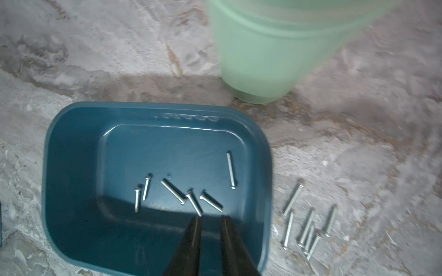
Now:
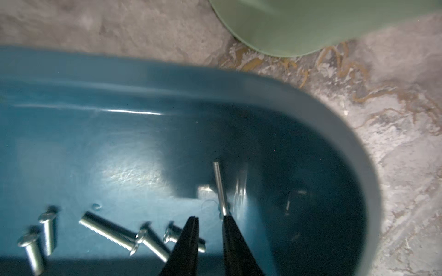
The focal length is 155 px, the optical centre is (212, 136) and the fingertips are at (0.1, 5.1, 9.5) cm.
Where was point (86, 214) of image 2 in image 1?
[164, 179]
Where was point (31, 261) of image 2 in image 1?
[135, 202]
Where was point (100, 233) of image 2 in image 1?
[169, 189]
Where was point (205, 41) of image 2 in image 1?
[223, 99]
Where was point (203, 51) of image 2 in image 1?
[222, 103]
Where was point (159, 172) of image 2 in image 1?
[200, 159]
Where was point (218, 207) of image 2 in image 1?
[229, 182]
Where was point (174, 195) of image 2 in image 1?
[206, 173]
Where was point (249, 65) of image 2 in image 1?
[243, 108]
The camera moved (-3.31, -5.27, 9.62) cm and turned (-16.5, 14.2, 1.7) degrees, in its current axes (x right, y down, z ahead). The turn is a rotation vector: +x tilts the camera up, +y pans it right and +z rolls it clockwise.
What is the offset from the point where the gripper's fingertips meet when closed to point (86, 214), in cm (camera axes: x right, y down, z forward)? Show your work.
Same point in image 1: (164, 179)
Lens distortion: small
Without the rotation = (164, 179) rotated by (16.5, -14.2, -1.7) degrees = (121, 137)
Parallax in y = 137 - 214 = -77 px
Pixels from centre = 137 - 136 = 1 px
Depth = (focal length * move down - pixels from centre * move ahead) / parallax = (155 * (-5.27) - 1 * 9.62) / (-77) = (-816.85 - 9.62) / (-77) = -826.47 / (-77) = 10.7 cm
Right of the camera ≈ -8.7 cm
Down from the camera ≈ 5.0 cm
Offset = (right, down, depth) - fingertips = (-8.7, 5.0, 10.7) - (0.1, 5.1, 9.5) = (-8.8, -0.1, 1.2) cm
Between the fingers? no
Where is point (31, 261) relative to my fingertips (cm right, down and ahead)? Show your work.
Same point in image 1: (135, 202)
Lens distortion: small
Without the rotation = (135, 202) rotated by (16.5, -14.2, -1.7) degrees = (91, 163)
Parallax in y = 163 - 261 = -98 px
Pixels from centre = 163 - 136 = 27 px
Depth = (focal length * move down - pixels from centre * move ahead) / parallax = (155 * (-5.27) - 27 * 9.62) / (-98) = (-816.85 - 259.74) / (-98) = -1076.59 / (-98) = 11.0 cm
Right of the camera ≈ -12.9 cm
Down from the camera ≈ 8.4 cm
Offset = (right, down, depth) - fingertips = (-12.9, 8.4, 11.0) - (0.1, 5.1, 9.5) = (-13.0, 3.3, 1.5) cm
Between the fingers? no
